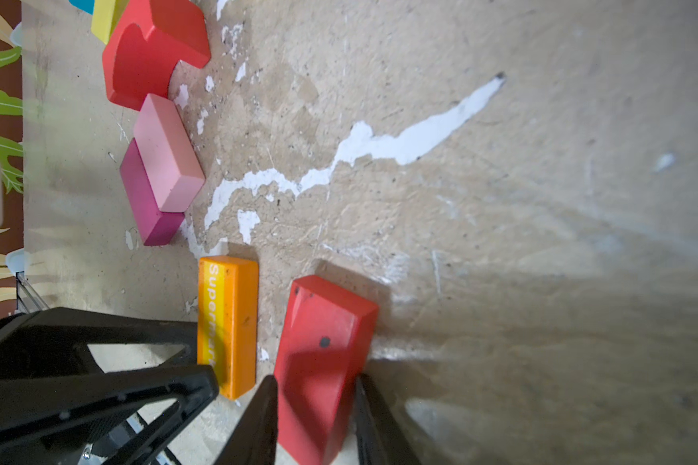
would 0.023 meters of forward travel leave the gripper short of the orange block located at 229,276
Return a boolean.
true
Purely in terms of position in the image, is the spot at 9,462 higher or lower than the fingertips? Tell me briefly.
In the image, the spot at 9,462 appears lower than the fingertips.
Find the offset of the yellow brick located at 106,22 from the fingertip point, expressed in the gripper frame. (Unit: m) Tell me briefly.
0.117 meters left, 0.121 meters up and 0.129 meters forward.
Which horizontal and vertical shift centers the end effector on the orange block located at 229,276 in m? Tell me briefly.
0.036 meters left and 0.020 meters up, then it's aligned.
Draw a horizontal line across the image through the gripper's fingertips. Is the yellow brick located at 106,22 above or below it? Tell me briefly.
The yellow brick located at 106,22 appears above the gripper's fingertips in the image.
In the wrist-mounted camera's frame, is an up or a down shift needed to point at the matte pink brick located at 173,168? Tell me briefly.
That's a move up.
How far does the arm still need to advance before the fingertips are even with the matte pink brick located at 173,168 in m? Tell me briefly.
0.083 meters in the pointing direction.
